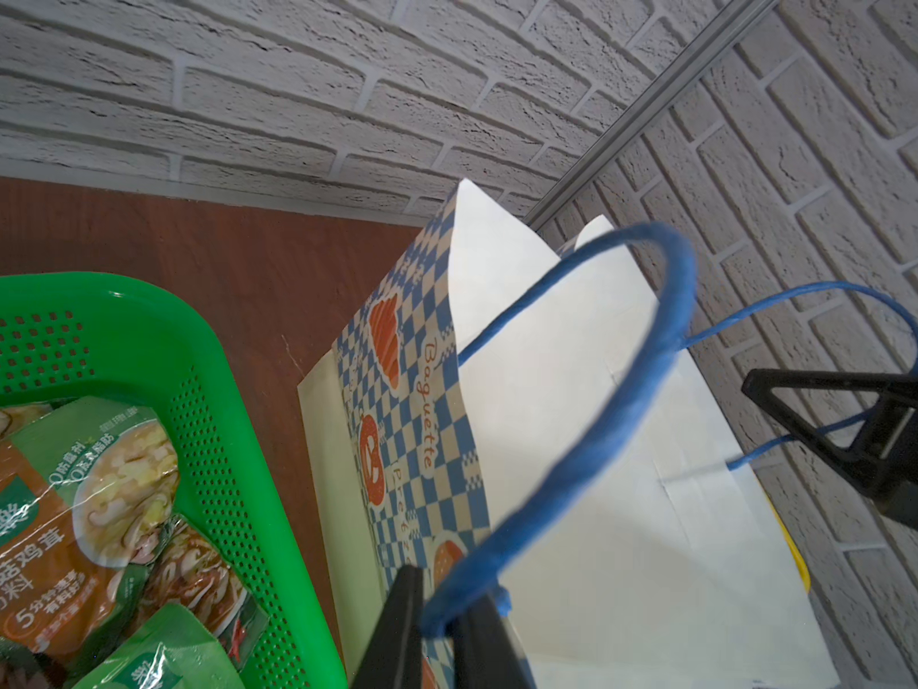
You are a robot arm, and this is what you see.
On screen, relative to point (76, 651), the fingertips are higher.
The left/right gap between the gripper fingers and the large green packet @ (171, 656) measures 154 mm to the left.
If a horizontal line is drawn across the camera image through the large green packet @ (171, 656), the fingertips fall above it.
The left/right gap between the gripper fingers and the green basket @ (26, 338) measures 251 mm to the left.
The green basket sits 233 mm from the camera.
